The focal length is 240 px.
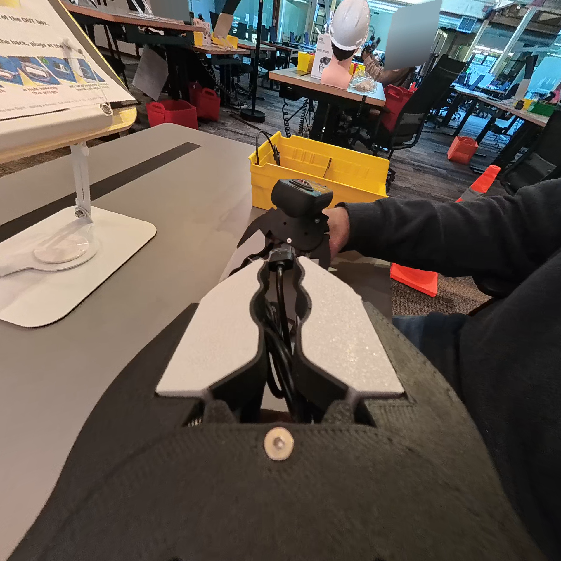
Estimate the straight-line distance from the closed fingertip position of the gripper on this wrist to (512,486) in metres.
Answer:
0.277

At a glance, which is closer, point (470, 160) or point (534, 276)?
point (534, 276)

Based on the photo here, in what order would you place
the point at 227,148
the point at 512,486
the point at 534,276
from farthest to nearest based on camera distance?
the point at 227,148, the point at 534,276, the point at 512,486

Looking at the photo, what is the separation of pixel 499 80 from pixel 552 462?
742.5 centimetres

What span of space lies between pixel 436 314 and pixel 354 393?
443 mm

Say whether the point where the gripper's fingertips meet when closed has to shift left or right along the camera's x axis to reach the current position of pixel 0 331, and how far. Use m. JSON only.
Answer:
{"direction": "left", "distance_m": 0.310}

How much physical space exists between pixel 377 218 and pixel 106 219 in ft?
1.473

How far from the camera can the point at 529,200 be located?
309 millimetres

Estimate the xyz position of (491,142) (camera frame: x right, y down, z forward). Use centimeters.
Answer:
(418.7, -273.2, 466.8)

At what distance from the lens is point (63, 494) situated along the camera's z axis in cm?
4.5

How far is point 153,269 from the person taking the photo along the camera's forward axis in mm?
355

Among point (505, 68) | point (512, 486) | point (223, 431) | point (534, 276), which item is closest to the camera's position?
point (223, 431)

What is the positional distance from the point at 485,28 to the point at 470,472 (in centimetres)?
816.1

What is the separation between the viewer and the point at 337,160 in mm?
589

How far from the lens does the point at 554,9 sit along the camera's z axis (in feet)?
14.159

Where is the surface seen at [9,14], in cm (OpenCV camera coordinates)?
(-27.9, -27.4, 24.3)

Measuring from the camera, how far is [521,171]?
6.642 feet

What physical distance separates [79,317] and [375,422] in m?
0.350

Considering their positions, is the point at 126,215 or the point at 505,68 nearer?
the point at 126,215

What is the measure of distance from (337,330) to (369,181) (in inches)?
24.23

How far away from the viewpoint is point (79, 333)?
272 millimetres

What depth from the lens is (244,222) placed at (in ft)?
1.556

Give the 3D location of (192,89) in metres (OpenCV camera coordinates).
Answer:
(-1.077, -2.330, 2.877)

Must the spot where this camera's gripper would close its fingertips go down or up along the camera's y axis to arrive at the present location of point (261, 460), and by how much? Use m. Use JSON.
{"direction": "down", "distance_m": 0.046}

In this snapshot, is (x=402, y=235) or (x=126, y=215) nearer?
(x=402, y=235)

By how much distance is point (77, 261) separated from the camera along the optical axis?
0.331 meters

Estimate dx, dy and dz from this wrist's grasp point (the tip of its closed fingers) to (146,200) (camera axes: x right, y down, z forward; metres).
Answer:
(-0.270, -0.151, 0.332)
